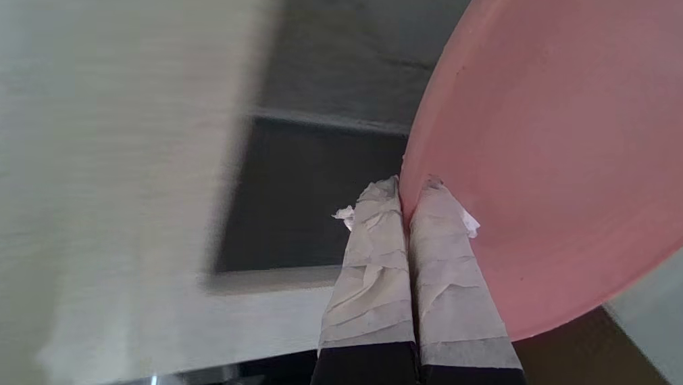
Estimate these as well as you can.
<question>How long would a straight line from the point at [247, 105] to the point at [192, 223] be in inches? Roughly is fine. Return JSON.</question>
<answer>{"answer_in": 3}</answer>
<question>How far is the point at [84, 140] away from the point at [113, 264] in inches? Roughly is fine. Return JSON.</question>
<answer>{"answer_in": 3}</answer>
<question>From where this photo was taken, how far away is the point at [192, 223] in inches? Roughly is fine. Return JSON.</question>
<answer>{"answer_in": 10}</answer>
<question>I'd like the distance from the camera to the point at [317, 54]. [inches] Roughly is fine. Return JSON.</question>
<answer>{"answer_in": 9}</answer>
